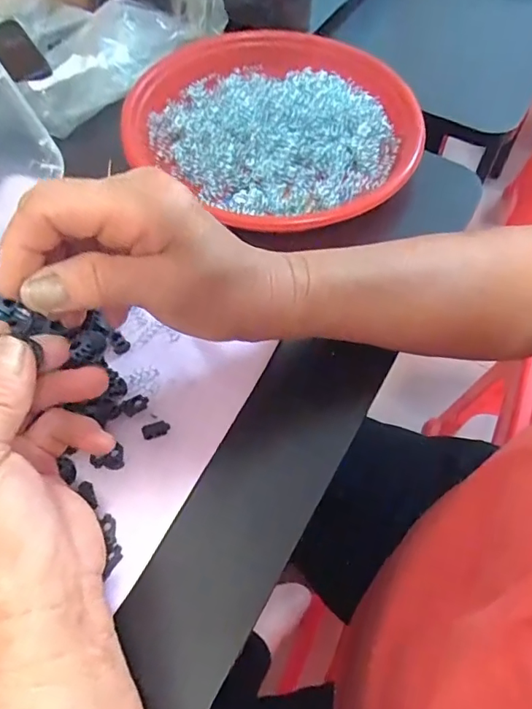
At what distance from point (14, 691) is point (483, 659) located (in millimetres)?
175

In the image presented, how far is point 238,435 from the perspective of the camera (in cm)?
34.1

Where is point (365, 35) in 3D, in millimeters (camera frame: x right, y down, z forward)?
(135, -422, 685)

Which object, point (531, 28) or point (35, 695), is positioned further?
point (531, 28)

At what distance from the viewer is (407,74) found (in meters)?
0.752

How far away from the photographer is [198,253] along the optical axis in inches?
8.70

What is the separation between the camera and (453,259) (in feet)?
0.976

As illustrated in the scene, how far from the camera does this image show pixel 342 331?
285 millimetres

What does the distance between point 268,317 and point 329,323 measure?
0.039 metres

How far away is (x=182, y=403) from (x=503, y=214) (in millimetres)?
1536

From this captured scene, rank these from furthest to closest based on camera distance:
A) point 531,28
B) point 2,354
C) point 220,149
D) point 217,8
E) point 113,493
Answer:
point 531,28 > point 217,8 > point 220,149 > point 113,493 > point 2,354

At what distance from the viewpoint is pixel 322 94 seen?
1.384ft

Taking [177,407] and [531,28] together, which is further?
[531,28]

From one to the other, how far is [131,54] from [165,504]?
39.4cm

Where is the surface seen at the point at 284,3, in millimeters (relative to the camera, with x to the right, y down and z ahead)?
(19, -332, 497)

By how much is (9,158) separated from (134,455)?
0.821 ft

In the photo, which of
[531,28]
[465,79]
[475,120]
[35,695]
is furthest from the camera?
[475,120]

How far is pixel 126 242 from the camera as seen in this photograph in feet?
0.729

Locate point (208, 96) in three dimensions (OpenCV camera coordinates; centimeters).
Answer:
(-4.8, -22.1, 45.3)

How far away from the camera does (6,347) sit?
22.3 centimetres

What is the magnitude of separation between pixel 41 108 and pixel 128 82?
0.082 meters

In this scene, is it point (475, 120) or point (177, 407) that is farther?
point (475, 120)

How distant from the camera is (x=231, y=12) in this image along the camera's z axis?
19.98 inches
